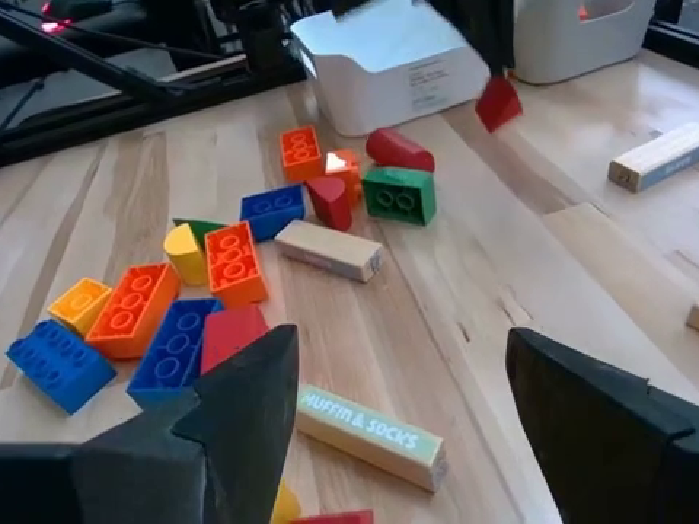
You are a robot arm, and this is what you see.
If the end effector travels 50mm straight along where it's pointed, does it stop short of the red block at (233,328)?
yes
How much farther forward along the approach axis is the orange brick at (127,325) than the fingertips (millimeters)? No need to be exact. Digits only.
151
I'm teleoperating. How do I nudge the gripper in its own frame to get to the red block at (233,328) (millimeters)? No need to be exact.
left 78, down 63, forward 126
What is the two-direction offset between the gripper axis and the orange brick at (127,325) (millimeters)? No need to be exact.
left 149, down 75
